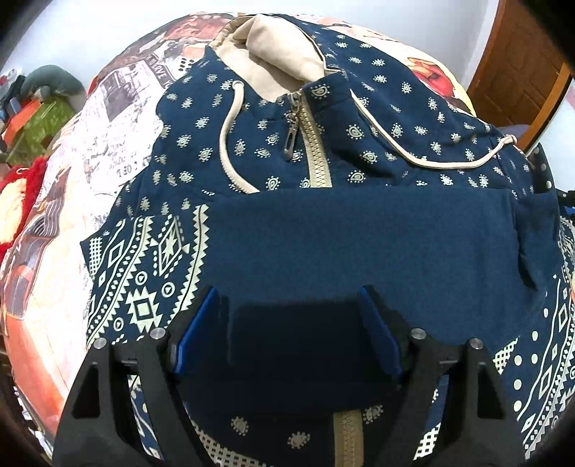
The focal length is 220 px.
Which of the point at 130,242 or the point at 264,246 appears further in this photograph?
the point at 130,242

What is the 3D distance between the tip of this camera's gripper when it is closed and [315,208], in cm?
5.2

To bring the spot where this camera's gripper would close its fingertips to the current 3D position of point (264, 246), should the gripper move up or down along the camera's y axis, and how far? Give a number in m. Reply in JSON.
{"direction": "up", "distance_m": 0.025}

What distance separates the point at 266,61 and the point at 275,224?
0.150m

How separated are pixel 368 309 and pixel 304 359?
4.5cm

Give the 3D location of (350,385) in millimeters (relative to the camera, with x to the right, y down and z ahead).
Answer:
(34, 84, 96)

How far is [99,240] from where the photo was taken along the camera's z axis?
17.0 cm

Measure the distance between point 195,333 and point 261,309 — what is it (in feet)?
0.165

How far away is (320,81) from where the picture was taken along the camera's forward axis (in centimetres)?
11.0

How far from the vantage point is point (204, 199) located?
0.507ft

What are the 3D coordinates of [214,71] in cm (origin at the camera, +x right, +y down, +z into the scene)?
(-6.9, -14.8, 15.7)

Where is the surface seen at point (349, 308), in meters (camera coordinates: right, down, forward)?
(0.034, 0.043, 0.115)

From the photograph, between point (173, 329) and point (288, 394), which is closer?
point (173, 329)

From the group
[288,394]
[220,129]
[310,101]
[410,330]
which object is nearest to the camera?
[410,330]

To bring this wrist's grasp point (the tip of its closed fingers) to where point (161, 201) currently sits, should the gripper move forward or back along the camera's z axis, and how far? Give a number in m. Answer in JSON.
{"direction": "forward", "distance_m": 0.036}

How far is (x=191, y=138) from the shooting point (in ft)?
0.493

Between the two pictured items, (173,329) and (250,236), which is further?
(250,236)

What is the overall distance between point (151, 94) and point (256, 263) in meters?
0.350

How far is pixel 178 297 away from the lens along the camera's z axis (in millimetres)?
141

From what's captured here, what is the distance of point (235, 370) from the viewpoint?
0.109m

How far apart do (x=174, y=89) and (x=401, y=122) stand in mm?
202

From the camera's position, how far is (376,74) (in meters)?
0.151

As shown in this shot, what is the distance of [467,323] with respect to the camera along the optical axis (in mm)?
94

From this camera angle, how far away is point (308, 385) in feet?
0.328

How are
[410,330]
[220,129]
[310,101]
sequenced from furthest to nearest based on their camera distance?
1. [220,129]
2. [310,101]
3. [410,330]

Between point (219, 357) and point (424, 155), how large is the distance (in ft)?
0.667

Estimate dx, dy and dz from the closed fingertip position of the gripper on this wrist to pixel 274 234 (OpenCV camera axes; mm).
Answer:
(-8, -33, 7)
